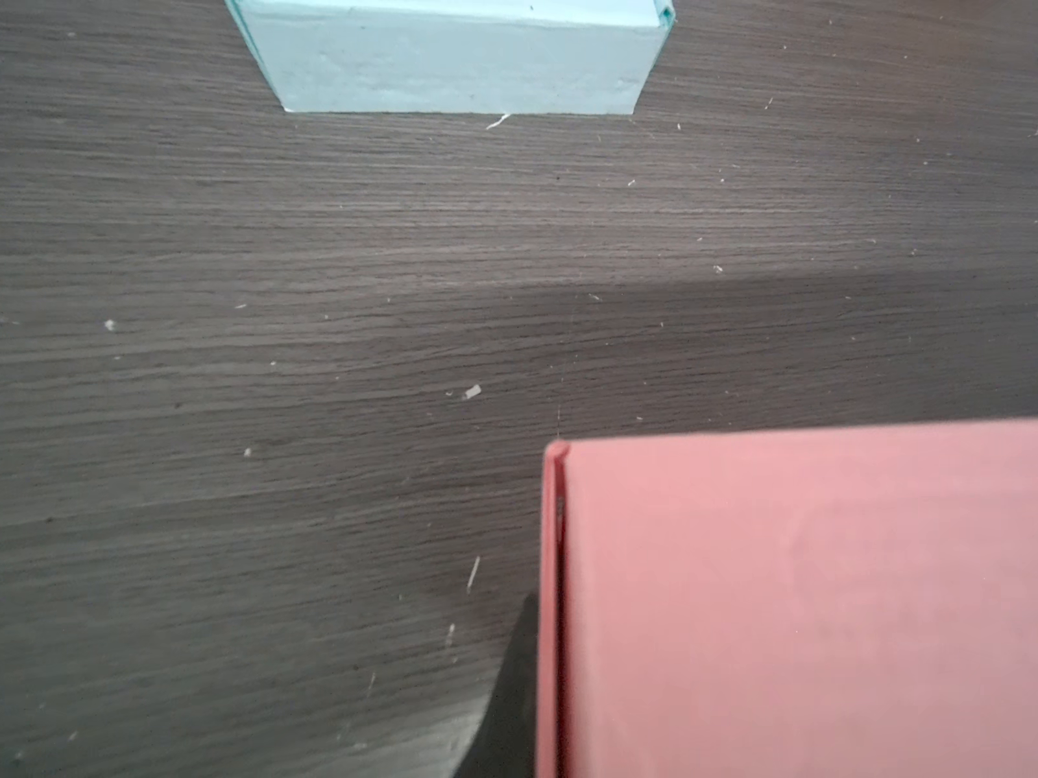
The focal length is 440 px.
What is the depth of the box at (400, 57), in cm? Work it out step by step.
Physical size ≈ 14.9 cm
Edge pixels: (254, 57), (656, 57)
Apparent size = 656 - 254 = 402 px
Depth = focal length × physical size / apparent size = 440 × 14.9 / 402 = 16.3 cm
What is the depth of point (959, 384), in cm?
21.2
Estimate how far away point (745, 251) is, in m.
0.20
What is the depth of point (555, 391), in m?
0.17
